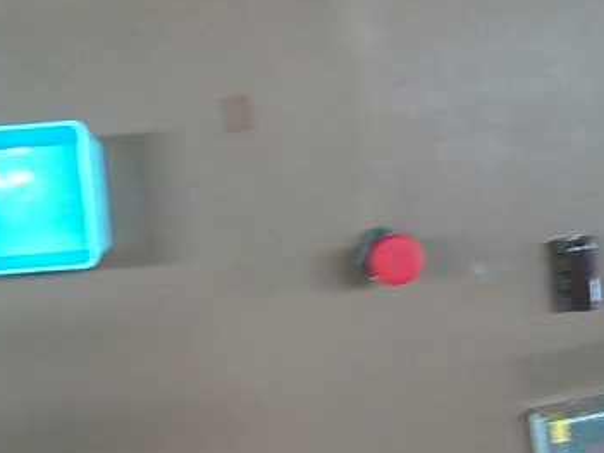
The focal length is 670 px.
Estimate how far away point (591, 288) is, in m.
0.560
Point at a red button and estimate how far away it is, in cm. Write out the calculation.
Position in the image: (394, 262)
Endpoints: (369, 259), (422, 259)
Span in the image = 422 − 369 = 53 px
Physical span ≈ 4.0 cm
Depth = focal length × physical span / span in the image = 670 × 4.0 / 53 = 50.6 cm
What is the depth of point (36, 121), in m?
0.553
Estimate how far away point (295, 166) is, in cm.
56.3
